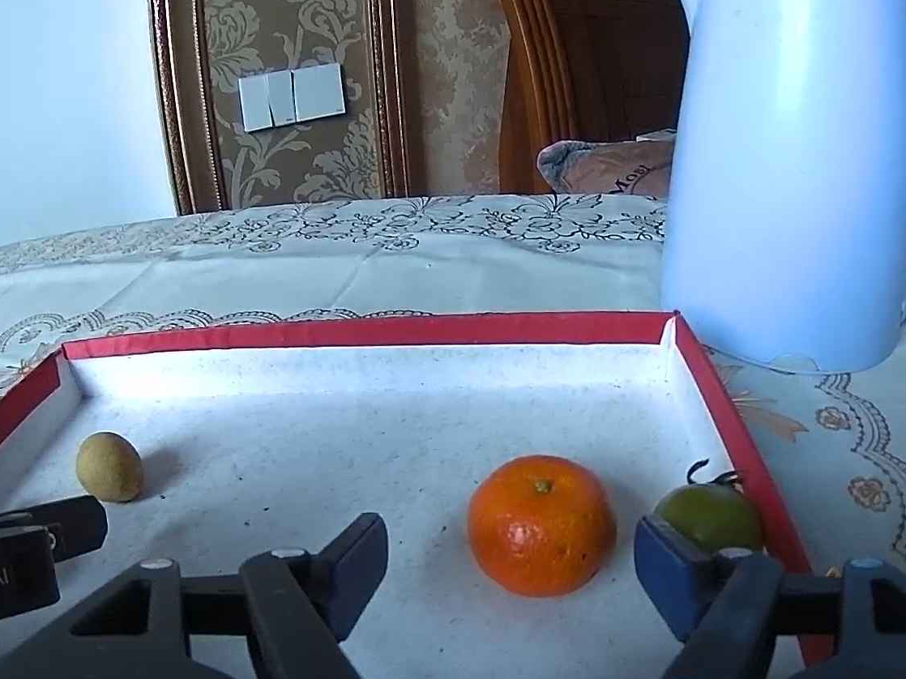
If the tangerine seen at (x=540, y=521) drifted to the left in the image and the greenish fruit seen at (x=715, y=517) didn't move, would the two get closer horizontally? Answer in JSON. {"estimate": "no"}
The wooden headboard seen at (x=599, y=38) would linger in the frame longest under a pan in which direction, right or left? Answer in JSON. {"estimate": "right"}
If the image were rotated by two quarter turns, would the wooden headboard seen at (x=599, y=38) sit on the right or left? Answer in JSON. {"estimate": "left"}
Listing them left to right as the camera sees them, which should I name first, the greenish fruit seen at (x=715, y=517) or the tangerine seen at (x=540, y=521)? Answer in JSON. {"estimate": "the tangerine"}
